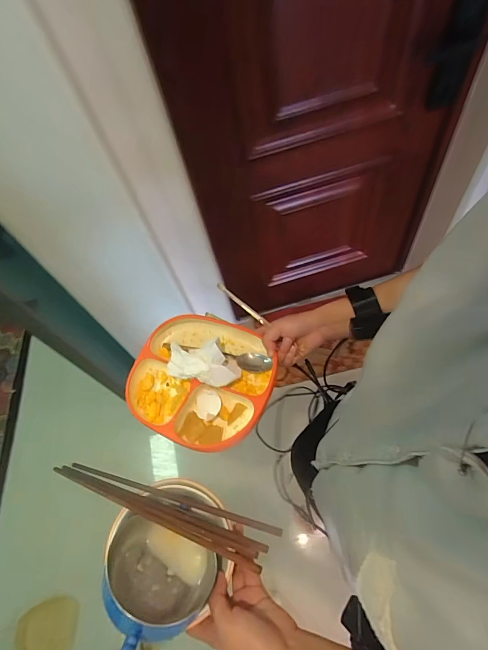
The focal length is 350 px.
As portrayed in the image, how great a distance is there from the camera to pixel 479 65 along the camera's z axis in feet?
3.23

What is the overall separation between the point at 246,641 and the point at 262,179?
109.7 centimetres

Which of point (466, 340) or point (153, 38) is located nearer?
point (466, 340)

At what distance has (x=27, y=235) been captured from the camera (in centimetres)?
79.1

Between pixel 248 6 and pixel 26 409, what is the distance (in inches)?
62.93

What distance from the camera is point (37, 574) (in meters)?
1.32

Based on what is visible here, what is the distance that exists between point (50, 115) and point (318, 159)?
29.49 inches

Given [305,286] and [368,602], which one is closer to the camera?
[368,602]

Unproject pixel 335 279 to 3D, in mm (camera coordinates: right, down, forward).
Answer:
(429, -215, 1629)

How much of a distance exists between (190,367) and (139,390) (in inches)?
4.42

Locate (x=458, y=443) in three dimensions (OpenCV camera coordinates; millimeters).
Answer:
(122, 68, 198)

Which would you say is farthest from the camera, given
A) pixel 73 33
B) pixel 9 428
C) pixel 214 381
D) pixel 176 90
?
pixel 9 428

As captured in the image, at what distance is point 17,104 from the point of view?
614mm

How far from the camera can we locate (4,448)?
63.99 inches

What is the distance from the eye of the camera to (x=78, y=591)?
4.207 feet

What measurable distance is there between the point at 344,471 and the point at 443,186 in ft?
5.52

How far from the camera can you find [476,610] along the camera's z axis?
180 millimetres

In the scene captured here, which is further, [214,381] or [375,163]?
[375,163]

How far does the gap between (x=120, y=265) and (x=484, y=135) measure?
1.48 m

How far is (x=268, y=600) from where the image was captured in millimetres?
361

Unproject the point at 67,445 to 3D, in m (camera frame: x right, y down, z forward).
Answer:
(-0.788, 0.537, 1.551)

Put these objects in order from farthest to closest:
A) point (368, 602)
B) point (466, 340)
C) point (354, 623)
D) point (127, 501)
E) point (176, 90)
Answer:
1. point (176, 90)
2. point (127, 501)
3. point (354, 623)
4. point (368, 602)
5. point (466, 340)

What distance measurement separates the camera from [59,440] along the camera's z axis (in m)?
1.55
